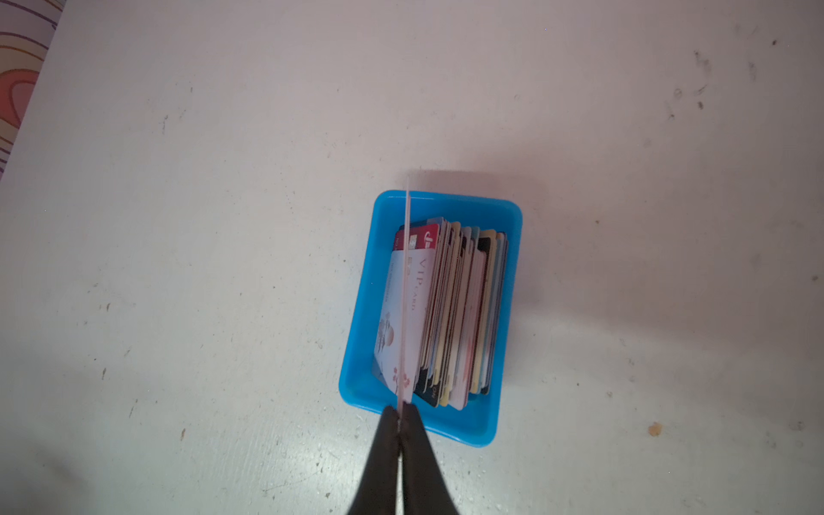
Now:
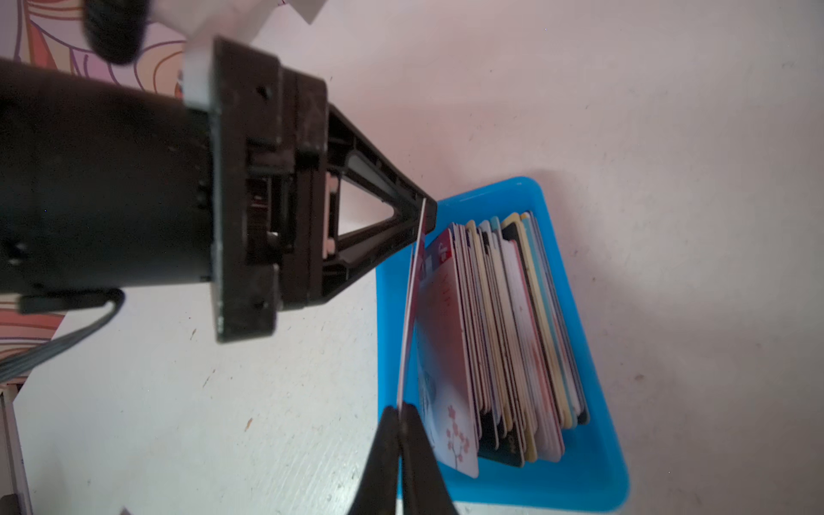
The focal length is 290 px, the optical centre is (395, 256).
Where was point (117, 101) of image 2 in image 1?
moved
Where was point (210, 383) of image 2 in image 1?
[136, 411]
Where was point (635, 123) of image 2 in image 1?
[437, 142]
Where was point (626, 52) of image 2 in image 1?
[431, 80]
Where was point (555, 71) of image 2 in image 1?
[385, 93]
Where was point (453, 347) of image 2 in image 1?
moved
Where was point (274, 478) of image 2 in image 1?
[216, 466]
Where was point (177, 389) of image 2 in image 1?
[103, 426]
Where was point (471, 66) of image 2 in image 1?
[321, 84]
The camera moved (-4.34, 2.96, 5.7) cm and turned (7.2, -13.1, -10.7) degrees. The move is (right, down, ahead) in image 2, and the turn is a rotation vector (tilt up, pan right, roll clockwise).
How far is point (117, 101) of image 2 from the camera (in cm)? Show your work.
Same point in image 1: it moved, so can't triangulate
Depth ≈ 7.4 cm
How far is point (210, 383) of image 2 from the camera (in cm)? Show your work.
Same point in image 1: (136, 411)
Lens distortion: small, but non-square pixels can throw off triangulation
Depth ≈ 25.6 cm
